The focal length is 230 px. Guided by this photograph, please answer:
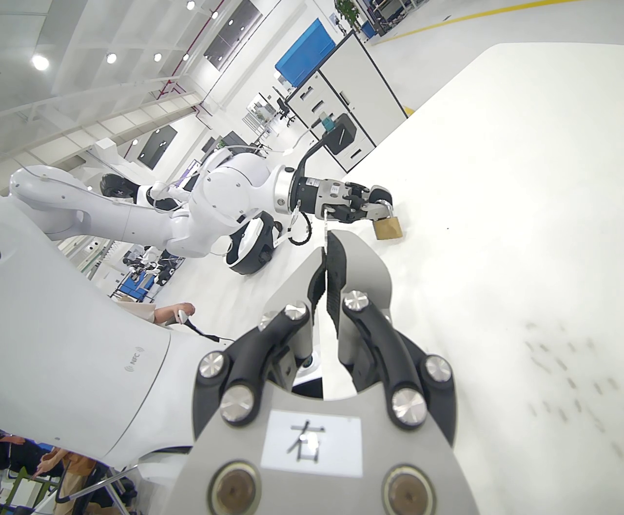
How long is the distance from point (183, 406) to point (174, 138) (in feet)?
20.896

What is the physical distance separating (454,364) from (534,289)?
0.100 meters

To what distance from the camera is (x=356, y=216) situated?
0.357 m

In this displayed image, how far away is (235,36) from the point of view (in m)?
5.019

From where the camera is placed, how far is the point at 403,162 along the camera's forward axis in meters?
0.482

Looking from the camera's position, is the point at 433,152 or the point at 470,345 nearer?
the point at 470,345

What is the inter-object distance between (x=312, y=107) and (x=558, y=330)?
1936mm

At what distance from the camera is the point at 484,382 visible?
19.1 cm

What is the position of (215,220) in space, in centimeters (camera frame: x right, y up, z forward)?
(-17.0, 4.1, 40.0)

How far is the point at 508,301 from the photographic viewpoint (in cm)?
21.3

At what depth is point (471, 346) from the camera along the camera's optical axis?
0.214 m

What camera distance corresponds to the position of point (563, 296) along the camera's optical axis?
0.599 feet

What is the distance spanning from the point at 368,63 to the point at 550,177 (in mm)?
1818

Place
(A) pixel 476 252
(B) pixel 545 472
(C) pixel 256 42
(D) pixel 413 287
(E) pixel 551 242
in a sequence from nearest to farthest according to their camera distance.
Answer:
1. (B) pixel 545 472
2. (E) pixel 551 242
3. (A) pixel 476 252
4. (D) pixel 413 287
5. (C) pixel 256 42

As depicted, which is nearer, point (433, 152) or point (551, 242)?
point (551, 242)

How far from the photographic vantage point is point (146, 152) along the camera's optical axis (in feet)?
16.633

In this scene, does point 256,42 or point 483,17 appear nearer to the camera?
point 483,17

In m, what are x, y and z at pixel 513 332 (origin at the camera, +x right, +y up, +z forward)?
(0.175, -0.078, 0.196)

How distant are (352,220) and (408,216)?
0.098 metres

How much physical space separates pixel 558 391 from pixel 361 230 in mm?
344

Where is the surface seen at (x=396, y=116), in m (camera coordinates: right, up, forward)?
(0.633, 0.969, 1.766)

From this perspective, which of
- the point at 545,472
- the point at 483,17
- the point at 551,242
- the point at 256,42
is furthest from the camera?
the point at 256,42

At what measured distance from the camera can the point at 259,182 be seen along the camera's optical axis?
36.0 cm
